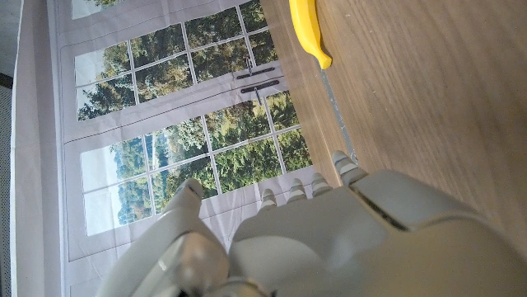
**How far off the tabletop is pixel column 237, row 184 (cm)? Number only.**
22.6

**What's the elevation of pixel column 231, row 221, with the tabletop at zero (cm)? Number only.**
26.8

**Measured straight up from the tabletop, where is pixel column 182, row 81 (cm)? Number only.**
31.8

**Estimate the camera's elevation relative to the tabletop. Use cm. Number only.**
12.6

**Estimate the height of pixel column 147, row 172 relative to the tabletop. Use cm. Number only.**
47.9

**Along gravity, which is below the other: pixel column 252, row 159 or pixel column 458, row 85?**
pixel column 458, row 85

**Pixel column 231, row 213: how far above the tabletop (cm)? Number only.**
26.2

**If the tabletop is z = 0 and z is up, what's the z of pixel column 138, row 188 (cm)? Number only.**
51.0

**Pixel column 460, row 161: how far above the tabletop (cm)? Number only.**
0.0

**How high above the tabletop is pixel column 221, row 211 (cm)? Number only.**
28.9

